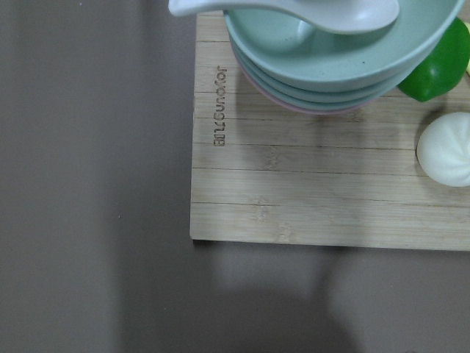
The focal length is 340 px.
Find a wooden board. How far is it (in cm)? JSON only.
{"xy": [292, 178], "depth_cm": 30.1}
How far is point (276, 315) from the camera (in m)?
0.317
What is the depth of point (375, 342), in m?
0.313
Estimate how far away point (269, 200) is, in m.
0.302
